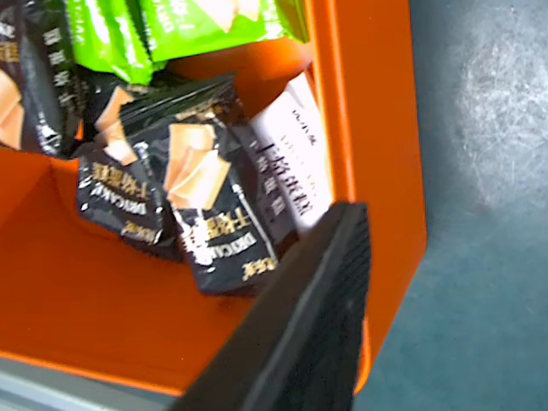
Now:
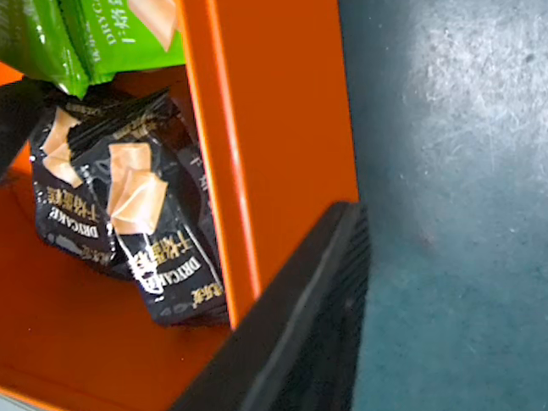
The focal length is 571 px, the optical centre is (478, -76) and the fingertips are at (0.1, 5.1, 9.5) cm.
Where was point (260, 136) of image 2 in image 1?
[356, 101]
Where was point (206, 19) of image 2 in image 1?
out of view
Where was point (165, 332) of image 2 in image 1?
[212, 301]
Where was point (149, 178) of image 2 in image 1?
[210, 157]
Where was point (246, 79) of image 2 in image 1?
[348, 48]
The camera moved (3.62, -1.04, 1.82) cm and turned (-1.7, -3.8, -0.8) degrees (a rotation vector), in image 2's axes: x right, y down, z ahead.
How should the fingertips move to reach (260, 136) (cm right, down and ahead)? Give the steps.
In image 1: (356, 101)
Lens distortion: small
With the camera's turn undone = (356, 101) rotated by (1.7, 3.8, 0.8) degrees = (394, 79)
Disparity in x = 394 - 260 = 134 px
Pixels from centre = 394 - 478 = -84 px
Depth = (focal length * move right - pixels from centre * move ahead) / disparity = (571 * 3.62 - (-84) * 1.82) / 134 = (2067.02 - (-152.88)) / 134 = 2219.9 / 134 = 16.6 cm
Right of the camera: about -6.4 cm
Down from the camera: about 5.8 cm
Offset = (right, down, depth) - fingertips = (-6.4, 5.8, 16.6) - (0.1, 5.1, 9.5) = (-6.5, 0.7, 7.1) cm
Would the fingertips close on that exact spot? no
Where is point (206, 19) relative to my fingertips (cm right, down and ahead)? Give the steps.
In image 1: out of view, so can't triangulate
Depth: about 14.3 cm
Right of the camera: about -6.8 cm
Down from the camera: about 2.2 cm
Offset = (right, down, depth) - fingertips = (-6.8, 2.2, 14.3) - (0.1, 5.1, 9.5) = (-6.9, -2.9, 4.8) cm
Would the fingertips close on that exact spot? no
